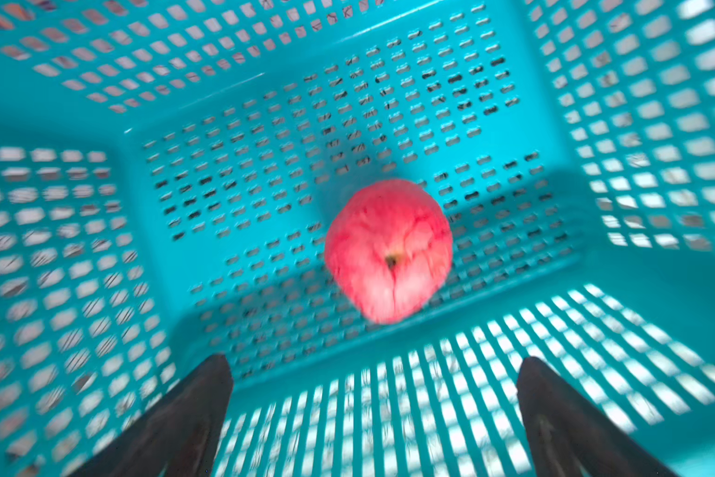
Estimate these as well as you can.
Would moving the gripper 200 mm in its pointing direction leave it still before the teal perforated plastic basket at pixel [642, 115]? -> no
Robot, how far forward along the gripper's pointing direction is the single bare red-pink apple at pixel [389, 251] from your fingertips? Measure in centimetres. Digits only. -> 5.5
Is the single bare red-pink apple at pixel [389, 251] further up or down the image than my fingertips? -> up
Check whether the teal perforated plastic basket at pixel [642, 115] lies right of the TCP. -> yes
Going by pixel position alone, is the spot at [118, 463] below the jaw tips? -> yes
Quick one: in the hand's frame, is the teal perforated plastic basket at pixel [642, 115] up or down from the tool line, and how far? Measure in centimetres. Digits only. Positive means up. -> 5.2
